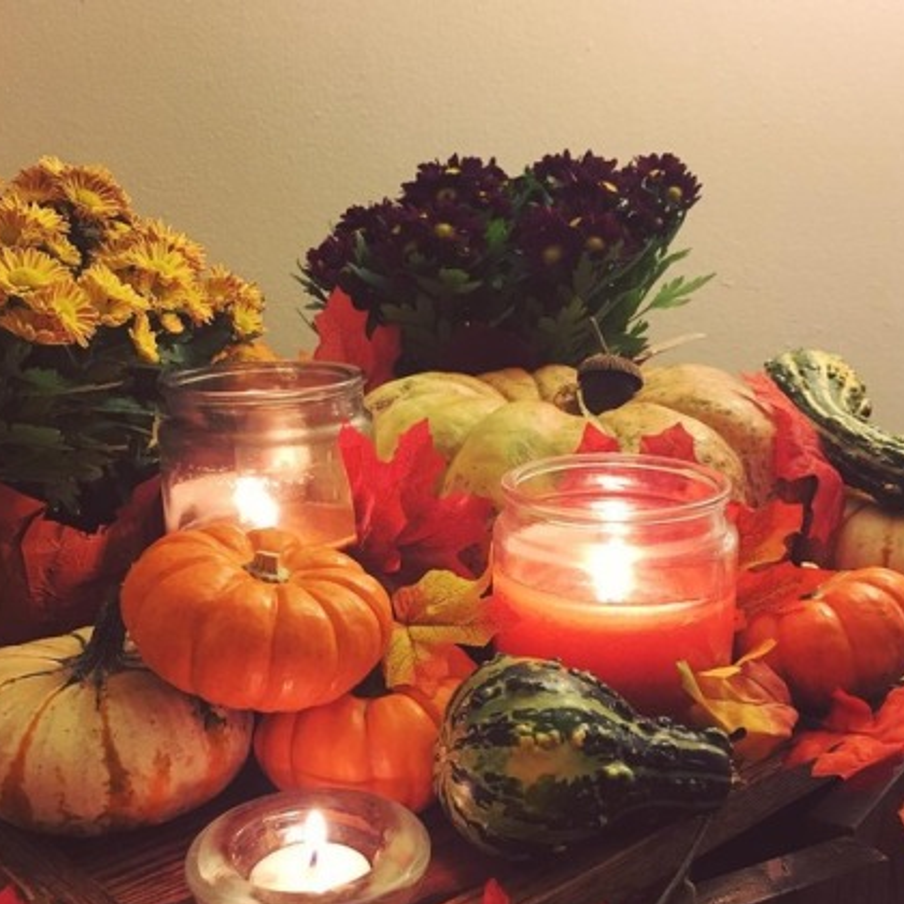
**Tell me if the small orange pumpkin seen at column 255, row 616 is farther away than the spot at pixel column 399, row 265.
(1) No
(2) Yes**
(1) No

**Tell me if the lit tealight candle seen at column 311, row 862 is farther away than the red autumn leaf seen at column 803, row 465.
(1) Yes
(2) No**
(2) No

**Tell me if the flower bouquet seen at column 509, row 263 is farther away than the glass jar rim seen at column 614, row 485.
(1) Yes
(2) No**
(1) Yes

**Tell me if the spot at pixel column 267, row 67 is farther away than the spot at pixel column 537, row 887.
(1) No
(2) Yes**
(2) Yes

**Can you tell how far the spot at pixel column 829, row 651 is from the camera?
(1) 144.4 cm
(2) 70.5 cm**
(2) 70.5 cm

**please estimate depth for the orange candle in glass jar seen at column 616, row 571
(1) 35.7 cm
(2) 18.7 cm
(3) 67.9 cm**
(3) 67.9 cm

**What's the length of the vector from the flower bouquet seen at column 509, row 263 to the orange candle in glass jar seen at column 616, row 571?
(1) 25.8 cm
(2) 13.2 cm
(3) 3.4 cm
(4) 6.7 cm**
(1) 25.8 cm

